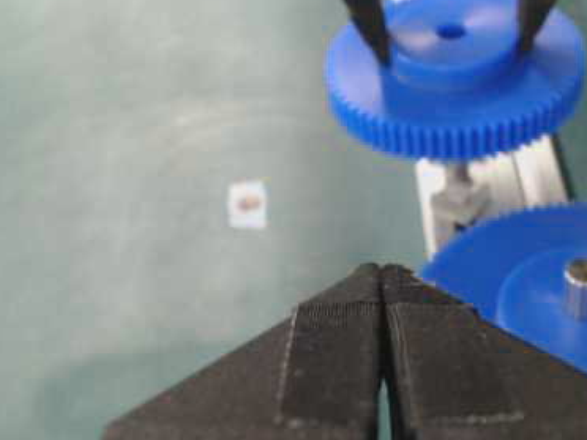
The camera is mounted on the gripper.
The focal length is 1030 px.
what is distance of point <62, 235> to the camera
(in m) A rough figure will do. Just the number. 0.49
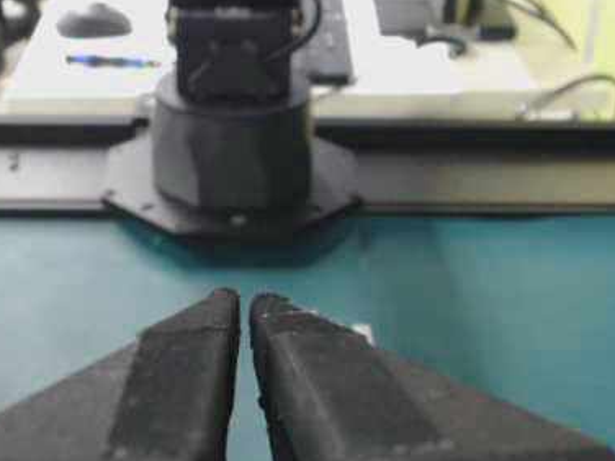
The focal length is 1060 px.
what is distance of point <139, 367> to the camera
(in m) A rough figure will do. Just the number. 0.12
